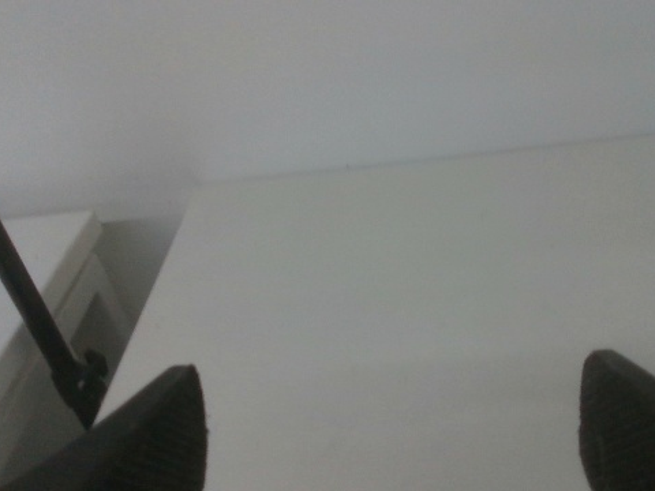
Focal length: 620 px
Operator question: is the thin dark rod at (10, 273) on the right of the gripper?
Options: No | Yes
No
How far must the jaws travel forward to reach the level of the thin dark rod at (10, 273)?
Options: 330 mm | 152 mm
330 mm
